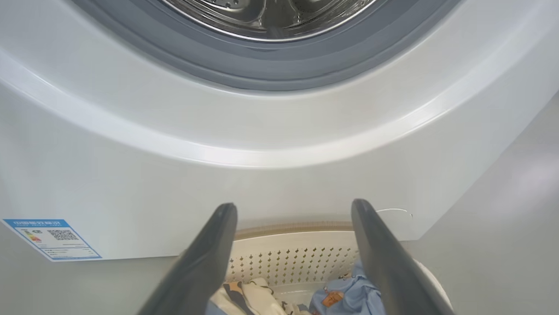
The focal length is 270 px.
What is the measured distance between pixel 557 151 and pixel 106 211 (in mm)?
1143

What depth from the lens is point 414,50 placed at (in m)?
0.230

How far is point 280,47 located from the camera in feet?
0.786

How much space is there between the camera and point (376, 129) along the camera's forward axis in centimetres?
27.8

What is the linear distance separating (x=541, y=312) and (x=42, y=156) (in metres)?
0.741

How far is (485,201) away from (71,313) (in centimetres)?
80.6

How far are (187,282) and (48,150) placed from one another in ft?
0.834

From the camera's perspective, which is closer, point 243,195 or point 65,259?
point 243,195

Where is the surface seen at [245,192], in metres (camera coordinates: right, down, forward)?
(-0.039, 0.041, 0.313)

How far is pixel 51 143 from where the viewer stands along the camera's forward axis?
0.242 meters

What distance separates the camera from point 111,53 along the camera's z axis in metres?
0.215

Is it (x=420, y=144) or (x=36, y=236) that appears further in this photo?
(x=36, y=236)

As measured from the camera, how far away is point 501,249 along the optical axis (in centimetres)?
48.6

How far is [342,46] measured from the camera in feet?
0.744

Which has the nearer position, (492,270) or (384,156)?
(384,156)

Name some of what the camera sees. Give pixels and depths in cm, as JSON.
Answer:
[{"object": "clothes", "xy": [345, 314], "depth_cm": 29.9}, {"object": "blue label", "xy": [52, 239], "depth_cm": 34.7}]

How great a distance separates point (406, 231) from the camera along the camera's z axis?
17.07 inches

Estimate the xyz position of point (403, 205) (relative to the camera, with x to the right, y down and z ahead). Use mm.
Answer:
(178, 69, 368)
